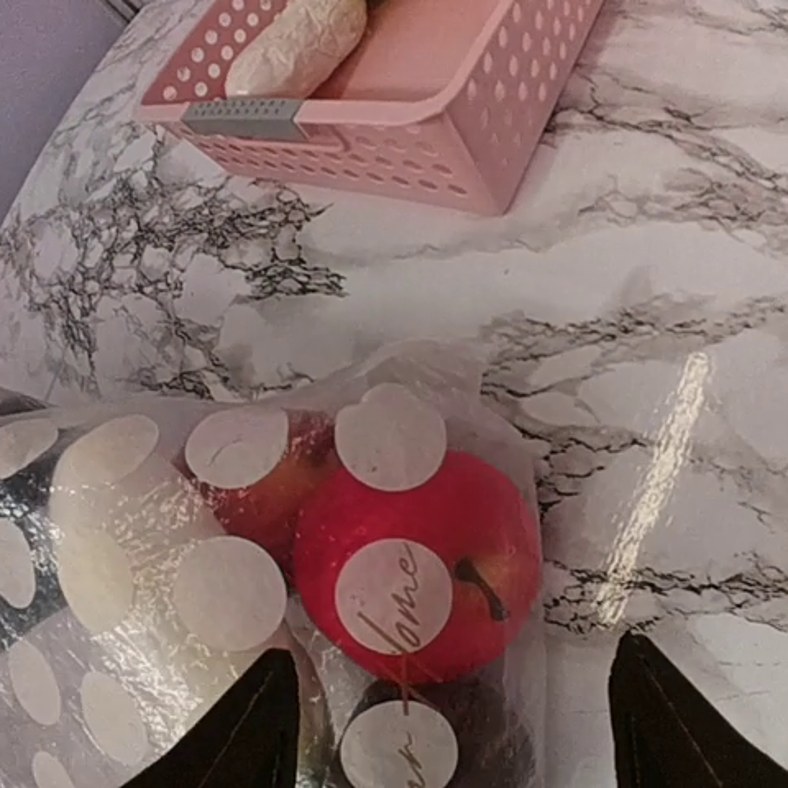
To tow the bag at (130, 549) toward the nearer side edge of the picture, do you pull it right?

no

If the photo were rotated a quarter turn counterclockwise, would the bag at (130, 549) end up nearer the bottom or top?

bottom

